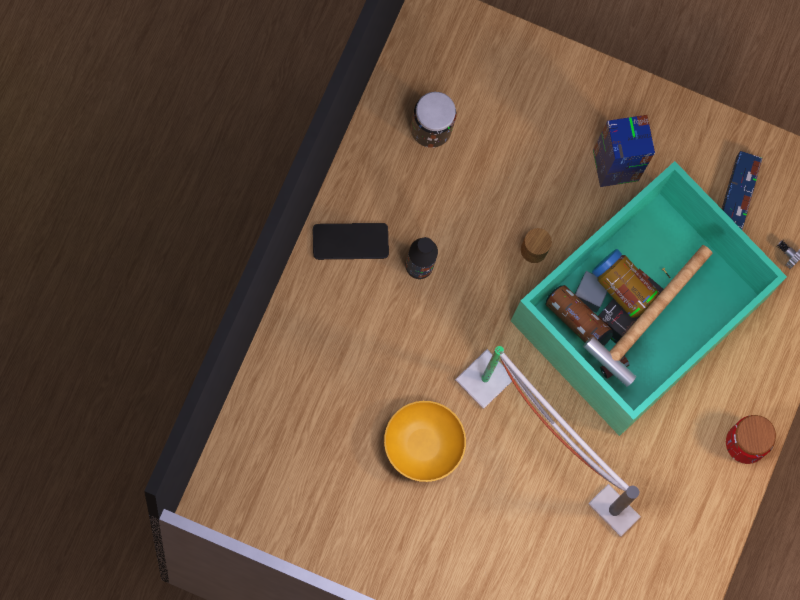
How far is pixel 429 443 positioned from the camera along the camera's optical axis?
4.781 meters

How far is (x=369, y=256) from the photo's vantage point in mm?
4851

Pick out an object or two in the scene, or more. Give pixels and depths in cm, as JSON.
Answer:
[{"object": "jar", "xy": [625, 283], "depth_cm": 472.4}]

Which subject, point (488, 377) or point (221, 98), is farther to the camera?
point (221, 98)

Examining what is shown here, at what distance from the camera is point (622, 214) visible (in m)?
4.735

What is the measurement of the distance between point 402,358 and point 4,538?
1067 millimetres

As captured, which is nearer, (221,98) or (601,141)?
(601,141)

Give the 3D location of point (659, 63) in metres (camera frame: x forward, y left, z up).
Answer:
(5.696, -0.579, 0.528)

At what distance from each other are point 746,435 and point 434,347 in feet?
1.991

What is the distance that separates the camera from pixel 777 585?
17.862 ft

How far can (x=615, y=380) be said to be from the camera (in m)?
4.834

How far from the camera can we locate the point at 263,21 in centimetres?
565.5

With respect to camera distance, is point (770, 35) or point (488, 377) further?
point (770, 35)

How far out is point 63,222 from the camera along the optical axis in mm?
5520

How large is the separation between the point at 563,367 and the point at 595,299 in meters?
0.145

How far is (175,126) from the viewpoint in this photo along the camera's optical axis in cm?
558.7

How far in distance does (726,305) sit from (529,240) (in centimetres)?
40.5

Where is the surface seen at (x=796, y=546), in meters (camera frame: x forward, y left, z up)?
(5.467, -0.849, -0.528)
